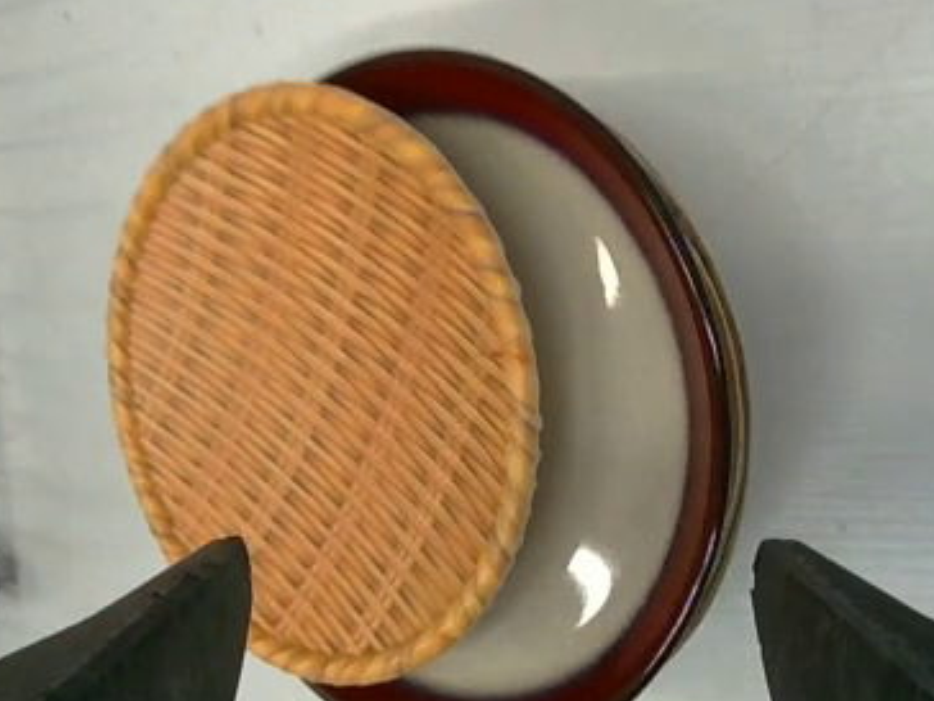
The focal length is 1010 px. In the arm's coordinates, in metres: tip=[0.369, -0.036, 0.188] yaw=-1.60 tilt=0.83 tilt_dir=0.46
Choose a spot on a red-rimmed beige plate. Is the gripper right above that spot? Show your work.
Red-rimmed beige plate: pixel (627, 376)
Going straight down, the gripper lands at: (698, 452)
Error right in the image ≈ -0.023 m
Error up in the image ≈ 0.016 m
Image right, in the arm's axes = (cos(yaw), sin(yaw)) = (cos(-1.60), sin(-1.60)) = (-0.029, -1.000)
Image up, in the arm's axes = (-sin(yaw), cos(yaw)) = (1.000, -0.029)
Move = error right × image right + error up × image up = -0.023 × (-0.029, -1.000) + 0.016 × (1.000, -0.029) = (0.017, 0.023) m
Target = tip + move = (0.369, -0.036) + (0.017, 0.023) = (0.386, -0.013) m
Length of the move = √(0.017² + 0.023²) = 0.029 m
Lined up (within 0.02 m)? 0.029 ≥ 0.02, so no
